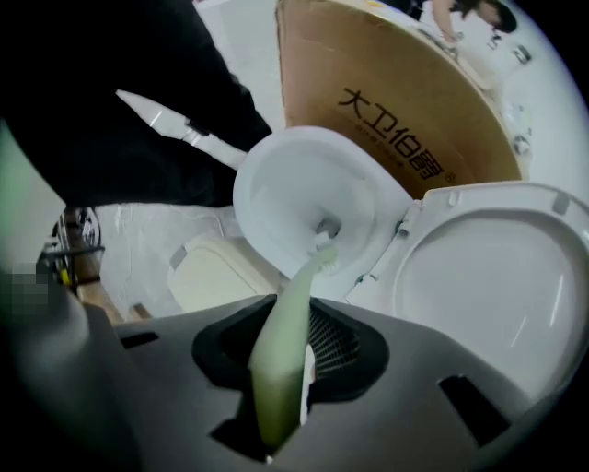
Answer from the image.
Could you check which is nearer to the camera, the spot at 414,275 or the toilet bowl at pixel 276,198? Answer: Looks like the spot at 414,275.
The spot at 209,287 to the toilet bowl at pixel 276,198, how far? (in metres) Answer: Just about 0.286 m.
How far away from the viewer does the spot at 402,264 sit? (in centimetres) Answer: Looks like 21.6 cm.
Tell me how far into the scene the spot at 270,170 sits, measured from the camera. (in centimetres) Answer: Its depth is about 34.2 cm.
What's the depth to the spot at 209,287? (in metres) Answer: Looks like 0.273 m.
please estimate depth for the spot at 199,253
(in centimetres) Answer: That's 27.5 cm.
